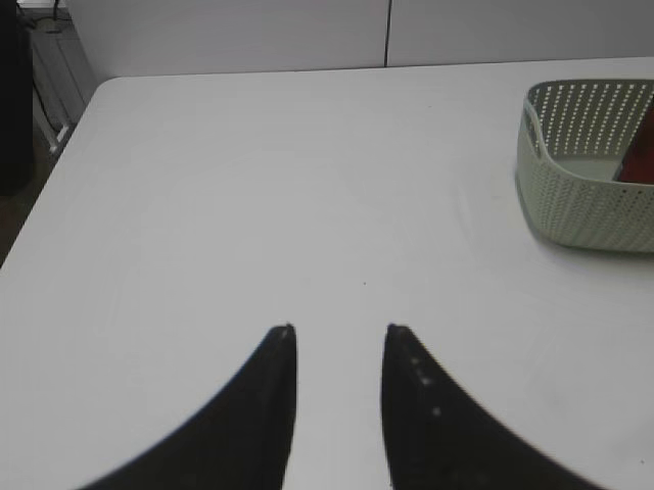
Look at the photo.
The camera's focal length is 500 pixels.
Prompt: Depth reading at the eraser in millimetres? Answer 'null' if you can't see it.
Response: null

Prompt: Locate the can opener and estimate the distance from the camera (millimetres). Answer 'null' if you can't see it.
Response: null

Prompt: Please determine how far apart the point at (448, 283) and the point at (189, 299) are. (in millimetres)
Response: 210

